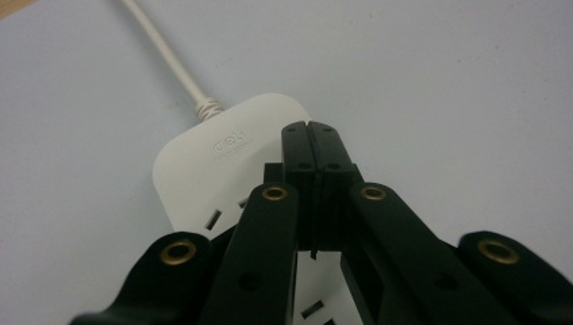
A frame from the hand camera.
How far is the surface at (377, 201) to the surface at (311, 42)? A rough figure will do. Say it as you would aloud. -> Five inches.
what is distance of the strip located at (203, 159) to the camera
A rough figure will do. Say it as you would aloud. -> Four inches.
In terms of distance from the camera, does the surface at (314, 104) exceed the surface at (112, 278)? -> Yes.
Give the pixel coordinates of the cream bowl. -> Can't see any cream bowl.
